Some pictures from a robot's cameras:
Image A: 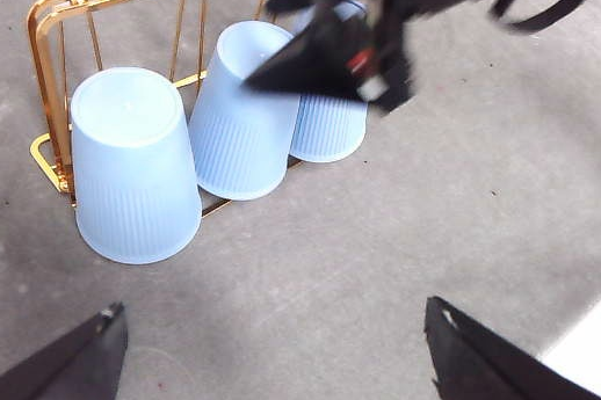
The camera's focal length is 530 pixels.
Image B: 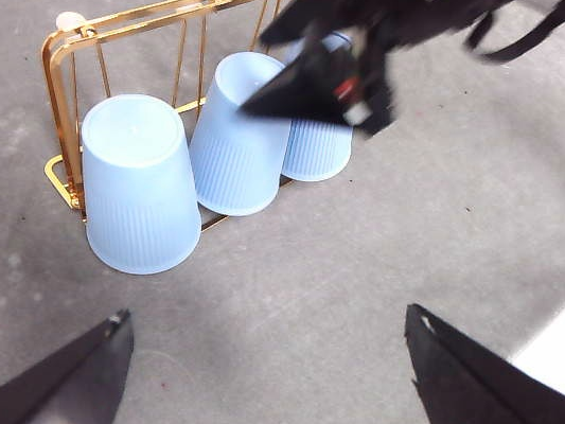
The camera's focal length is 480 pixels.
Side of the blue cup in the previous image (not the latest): left.
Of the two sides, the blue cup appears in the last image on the left.
